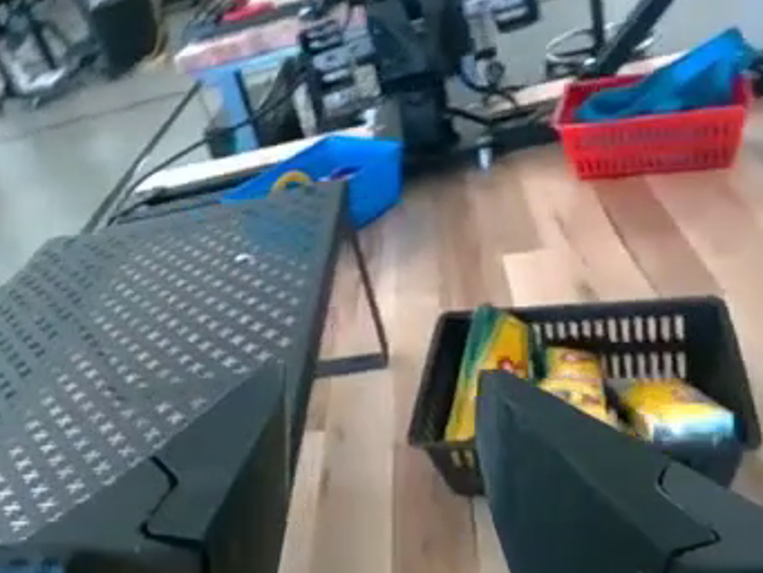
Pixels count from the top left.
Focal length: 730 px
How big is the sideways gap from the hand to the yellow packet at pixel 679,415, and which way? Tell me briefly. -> Looks like 6 inches to the right.
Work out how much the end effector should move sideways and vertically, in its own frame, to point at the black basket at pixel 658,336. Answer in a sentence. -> Shift 7 inches to the right and 4 inches down.
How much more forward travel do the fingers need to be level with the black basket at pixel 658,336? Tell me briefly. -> About 11 inches along the axis.
